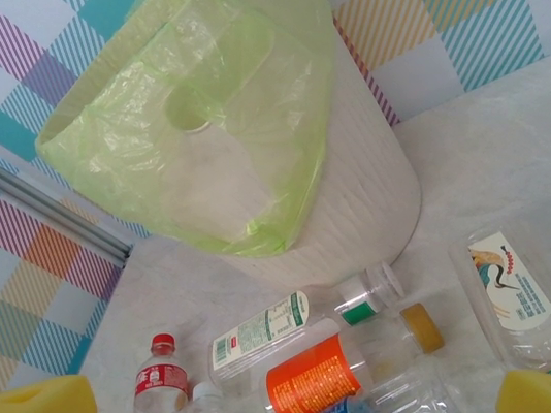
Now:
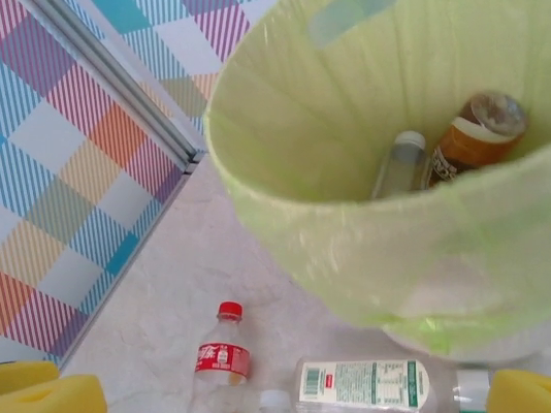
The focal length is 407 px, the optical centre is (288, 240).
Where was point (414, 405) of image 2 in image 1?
[300, 323]
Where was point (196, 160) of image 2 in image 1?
[130, 254]
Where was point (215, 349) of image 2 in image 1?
[146, 373]
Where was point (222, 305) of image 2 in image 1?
[154, 339]
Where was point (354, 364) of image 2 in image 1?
[251, 320]
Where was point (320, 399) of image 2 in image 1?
[229, 359]
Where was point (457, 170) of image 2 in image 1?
hidden
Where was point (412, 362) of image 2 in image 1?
[293, 294]
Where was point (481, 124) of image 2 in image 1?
hidden
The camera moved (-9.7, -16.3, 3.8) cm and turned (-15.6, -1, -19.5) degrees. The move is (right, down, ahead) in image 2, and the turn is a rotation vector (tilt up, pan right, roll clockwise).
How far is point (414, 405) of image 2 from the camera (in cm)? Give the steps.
Same point in image 1: (300, 323)
Lens distortion: small
Corrected for the turn = (300, 323) rotated by (15.6, 1, 19.5) degrees = (297, 214)
Disparity in y = 214 - 405 = -191 px
Pixels from centre = 214 - 240 = -26 px
Depth = (focal length · move down - pixels from centre · move ahead) / disparity = (407 · (-16.3) - (-26) · 3.8) / (-191) = (-6634.1 - (-98.8)) / (-191) = -6535.3 / (-191) = 34.2 cm
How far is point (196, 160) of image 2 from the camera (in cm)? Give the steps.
Same point in image 1: (130, 254)
Lens distortion: small
Corrected for the turn = (130, 254) rotated by (15.6, 1, 19.5) degrees = (155, 88)
Disparity in y = 88 - 160 = -72 px
Pixels from centre = 88 - 240 = -152 px
Depth = (focal length · move down - pixels from centre · move ahead) / disparity = (407 · (-16.3) - (-152) · 3.8) / (-72) = (-6634.1 - (-577.6)) / (-72) = -6056.5 / (-72) = 84.1 cm
